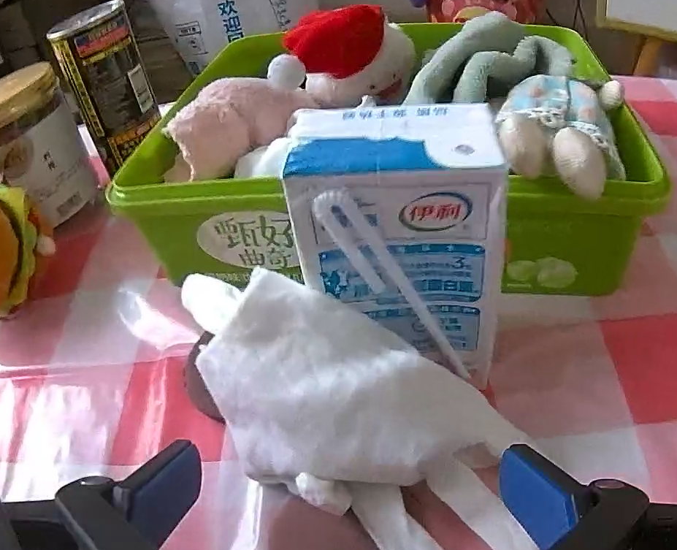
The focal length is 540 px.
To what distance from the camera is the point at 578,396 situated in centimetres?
19.9

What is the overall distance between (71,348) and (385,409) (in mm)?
187

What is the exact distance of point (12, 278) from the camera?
26.6 centimetres

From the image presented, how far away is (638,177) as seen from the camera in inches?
8.32

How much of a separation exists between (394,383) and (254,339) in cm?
4.4

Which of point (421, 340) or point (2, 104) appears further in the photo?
point (2, 104)

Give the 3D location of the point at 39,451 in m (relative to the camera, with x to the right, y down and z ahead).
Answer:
(-0.141, 0.079, 0.217)

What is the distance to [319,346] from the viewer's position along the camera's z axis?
16.1cm

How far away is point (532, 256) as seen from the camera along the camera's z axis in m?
0.23

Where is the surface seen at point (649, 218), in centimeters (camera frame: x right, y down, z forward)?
(17.4, -3.5, 27.0)

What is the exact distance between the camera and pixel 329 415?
0.515 feet

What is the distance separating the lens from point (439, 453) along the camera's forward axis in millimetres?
160

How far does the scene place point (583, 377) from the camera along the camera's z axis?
20.5 centimetres

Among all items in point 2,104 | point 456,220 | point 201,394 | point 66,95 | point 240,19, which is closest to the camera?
point 456,220

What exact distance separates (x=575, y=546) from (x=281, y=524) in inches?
5.10

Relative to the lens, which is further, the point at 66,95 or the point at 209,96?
the point at 66,95

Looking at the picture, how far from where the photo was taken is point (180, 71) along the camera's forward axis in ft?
4.09

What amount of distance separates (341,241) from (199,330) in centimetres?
12.2

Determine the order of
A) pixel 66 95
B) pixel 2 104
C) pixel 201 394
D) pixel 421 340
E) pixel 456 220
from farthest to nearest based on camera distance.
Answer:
pixel 66 95, pixel 2 104, pixel 201 394, pixel 421 340, pixel 456 220

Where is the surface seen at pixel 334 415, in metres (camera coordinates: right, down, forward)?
(-0.001, 0.041, 0.157)

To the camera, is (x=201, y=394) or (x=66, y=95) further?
(x=66, y=95)

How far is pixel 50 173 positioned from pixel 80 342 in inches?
4.92

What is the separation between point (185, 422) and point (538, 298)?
167mm
